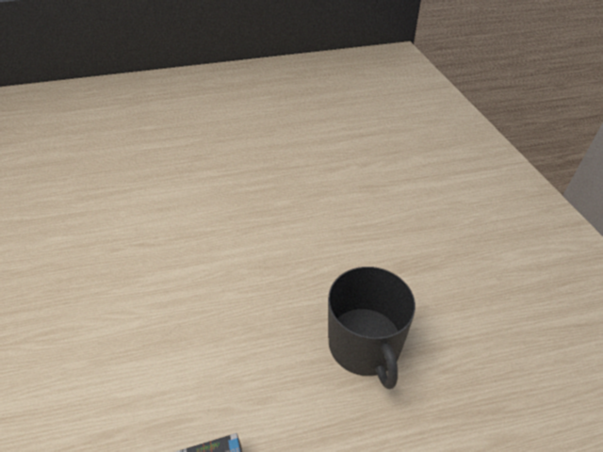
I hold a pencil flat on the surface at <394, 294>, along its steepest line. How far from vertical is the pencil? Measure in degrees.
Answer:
1 deg
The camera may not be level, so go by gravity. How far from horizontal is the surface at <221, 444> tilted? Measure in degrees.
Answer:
0 deg
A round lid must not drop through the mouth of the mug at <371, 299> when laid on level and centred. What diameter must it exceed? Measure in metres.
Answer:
0.09 meters
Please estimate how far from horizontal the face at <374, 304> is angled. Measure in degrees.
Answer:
88 deg
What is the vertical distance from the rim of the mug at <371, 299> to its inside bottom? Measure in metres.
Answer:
0.08 meters
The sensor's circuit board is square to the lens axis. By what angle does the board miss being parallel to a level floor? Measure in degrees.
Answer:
45 deg
